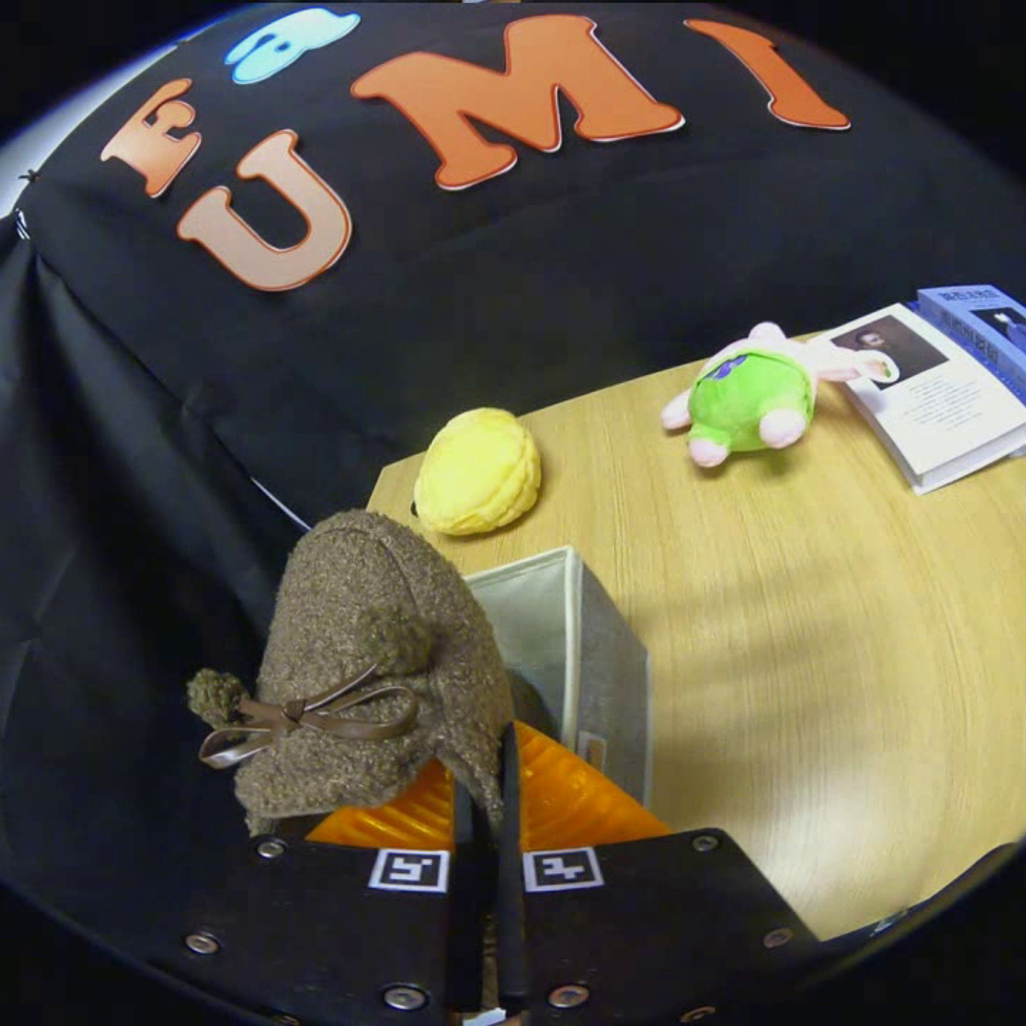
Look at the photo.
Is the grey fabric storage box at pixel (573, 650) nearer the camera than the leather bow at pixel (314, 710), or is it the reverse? The leather bow
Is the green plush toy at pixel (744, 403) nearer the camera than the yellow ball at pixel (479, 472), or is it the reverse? The green plush toy
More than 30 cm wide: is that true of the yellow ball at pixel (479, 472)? No
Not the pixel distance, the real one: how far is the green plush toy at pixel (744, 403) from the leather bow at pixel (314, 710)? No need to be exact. About 0.41 m
